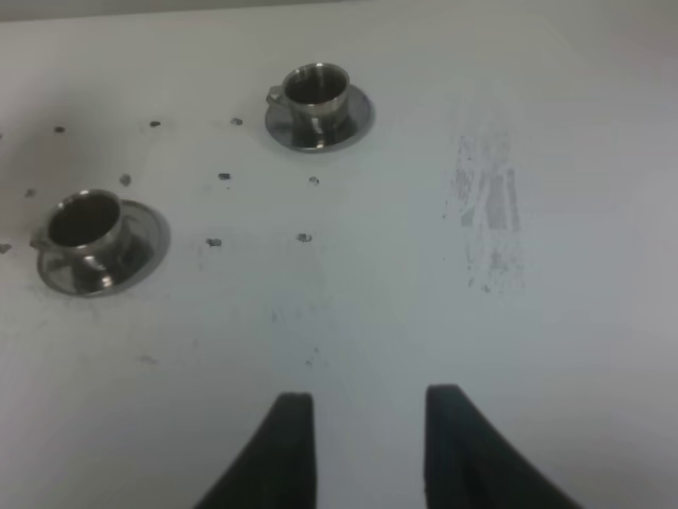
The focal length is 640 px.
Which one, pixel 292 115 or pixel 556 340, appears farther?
pixel 292 115

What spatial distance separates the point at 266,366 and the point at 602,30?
1.526 feet

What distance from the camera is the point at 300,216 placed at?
504mm

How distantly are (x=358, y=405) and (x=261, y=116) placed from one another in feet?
1.010

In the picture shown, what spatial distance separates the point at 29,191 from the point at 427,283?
0.352 metres

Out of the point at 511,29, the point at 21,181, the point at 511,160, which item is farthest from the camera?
the point at 511,29

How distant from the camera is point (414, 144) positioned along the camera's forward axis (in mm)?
544

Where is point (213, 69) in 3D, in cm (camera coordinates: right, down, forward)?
(-12.4, -19.1, 64.6)

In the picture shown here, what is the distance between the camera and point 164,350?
435 millimetres

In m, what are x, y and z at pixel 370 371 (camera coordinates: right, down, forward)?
(0.021, 0.072, 0.409)

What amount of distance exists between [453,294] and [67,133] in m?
0.395

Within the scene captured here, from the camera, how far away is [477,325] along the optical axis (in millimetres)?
424

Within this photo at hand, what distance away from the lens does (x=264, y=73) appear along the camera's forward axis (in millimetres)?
633

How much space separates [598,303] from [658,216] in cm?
9.5

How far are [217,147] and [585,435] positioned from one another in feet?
1.230

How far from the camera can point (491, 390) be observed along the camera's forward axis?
15.48 inches

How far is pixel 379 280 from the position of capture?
1.495 ft

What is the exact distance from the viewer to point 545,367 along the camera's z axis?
1.311 ft

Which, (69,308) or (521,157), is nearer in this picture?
(69,308)

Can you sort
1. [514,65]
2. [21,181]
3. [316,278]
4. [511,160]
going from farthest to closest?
1. [514,65]
2. [21,181]
3. [511,160]
4. [316,278]

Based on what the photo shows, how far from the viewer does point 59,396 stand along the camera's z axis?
42.0cm

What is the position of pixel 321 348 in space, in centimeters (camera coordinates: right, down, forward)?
(-1.0, 5.9, 42.4)
